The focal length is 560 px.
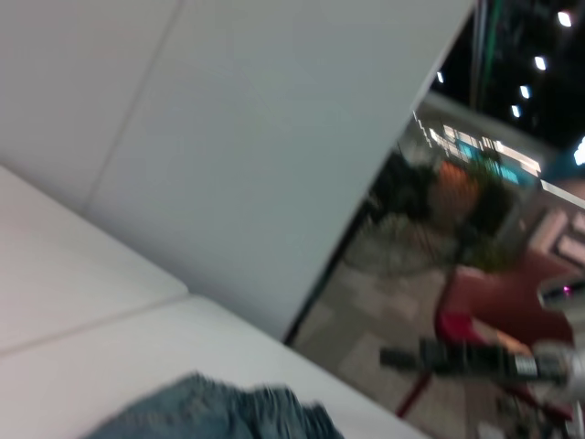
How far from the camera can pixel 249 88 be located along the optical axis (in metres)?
0.803

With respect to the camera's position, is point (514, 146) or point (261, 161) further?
point (514, 146)

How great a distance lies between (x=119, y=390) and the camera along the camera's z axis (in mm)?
506

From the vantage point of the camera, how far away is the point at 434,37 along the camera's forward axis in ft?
2.381

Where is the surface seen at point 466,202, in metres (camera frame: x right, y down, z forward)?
(1.617, -0.189, 5.016)

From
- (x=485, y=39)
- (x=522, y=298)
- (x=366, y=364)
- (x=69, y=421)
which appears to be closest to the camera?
(x=69, y=421)

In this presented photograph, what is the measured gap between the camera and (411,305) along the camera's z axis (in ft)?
13.660

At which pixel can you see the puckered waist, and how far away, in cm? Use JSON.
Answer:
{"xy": [229, 412], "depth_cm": 46.0}

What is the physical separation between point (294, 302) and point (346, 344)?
2098 millimetres

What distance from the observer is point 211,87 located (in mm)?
821

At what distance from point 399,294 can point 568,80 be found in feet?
7.266

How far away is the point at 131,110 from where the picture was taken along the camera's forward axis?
863 mm

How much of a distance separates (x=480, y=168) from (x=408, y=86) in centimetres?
455.5

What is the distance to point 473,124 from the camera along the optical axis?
208.03 inches

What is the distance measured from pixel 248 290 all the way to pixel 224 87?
30.0cm

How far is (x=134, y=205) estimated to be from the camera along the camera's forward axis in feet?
2.860

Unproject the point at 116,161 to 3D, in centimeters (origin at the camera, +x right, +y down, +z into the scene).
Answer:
(-26.5, -9.8, 87.6)
